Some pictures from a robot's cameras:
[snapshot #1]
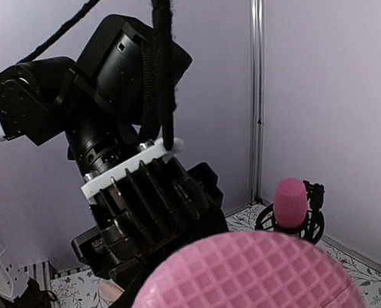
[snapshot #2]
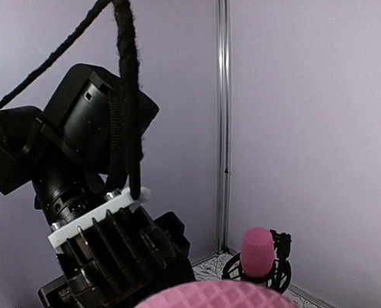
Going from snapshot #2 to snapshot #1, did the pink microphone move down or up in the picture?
up
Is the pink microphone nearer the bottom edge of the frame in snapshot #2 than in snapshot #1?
yes
